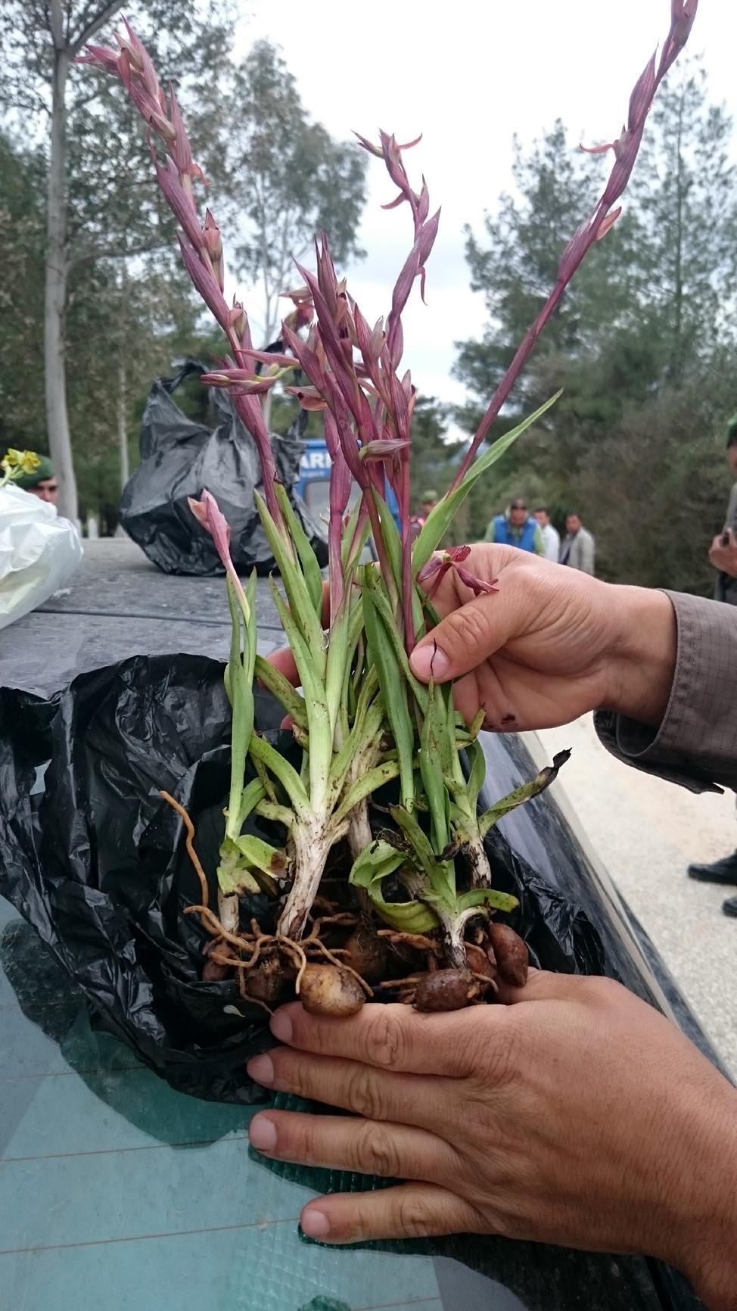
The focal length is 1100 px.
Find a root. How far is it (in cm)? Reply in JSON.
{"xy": [189, 843], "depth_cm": 45.2}
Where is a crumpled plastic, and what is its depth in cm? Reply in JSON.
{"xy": [202, 468], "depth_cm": 108.9}
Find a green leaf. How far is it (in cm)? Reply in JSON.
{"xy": [239, 709], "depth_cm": 46.7}
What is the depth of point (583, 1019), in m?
0.426
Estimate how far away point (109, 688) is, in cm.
50.3
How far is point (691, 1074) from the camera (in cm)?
42.3
